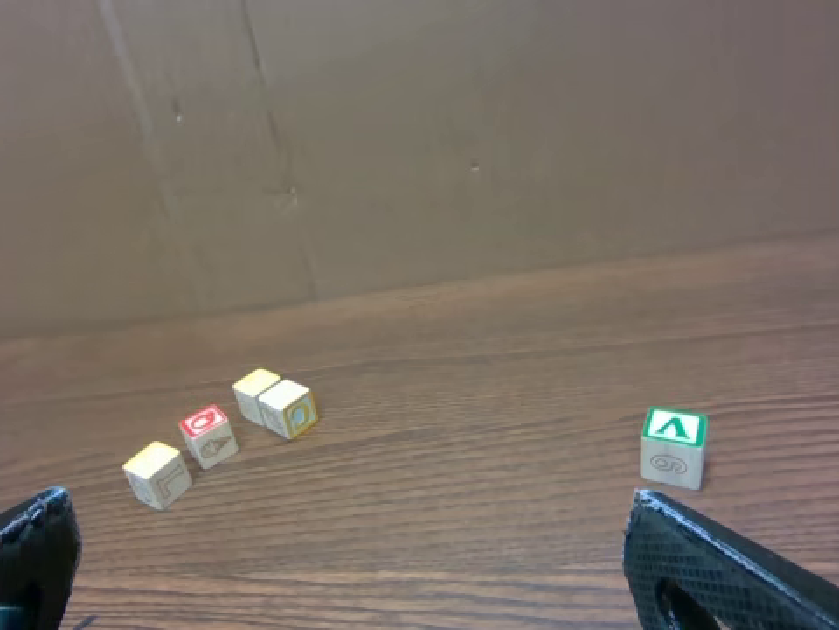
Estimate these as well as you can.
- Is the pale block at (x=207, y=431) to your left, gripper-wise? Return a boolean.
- True
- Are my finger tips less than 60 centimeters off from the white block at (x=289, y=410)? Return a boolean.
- True
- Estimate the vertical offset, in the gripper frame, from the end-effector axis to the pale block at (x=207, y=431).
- 17.7 centimeters down
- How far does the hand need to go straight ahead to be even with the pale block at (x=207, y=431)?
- Approximately 26.5 centimeters
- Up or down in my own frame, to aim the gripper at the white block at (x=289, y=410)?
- Down
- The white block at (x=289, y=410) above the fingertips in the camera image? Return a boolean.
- True
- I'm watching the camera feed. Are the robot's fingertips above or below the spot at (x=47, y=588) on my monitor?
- Above
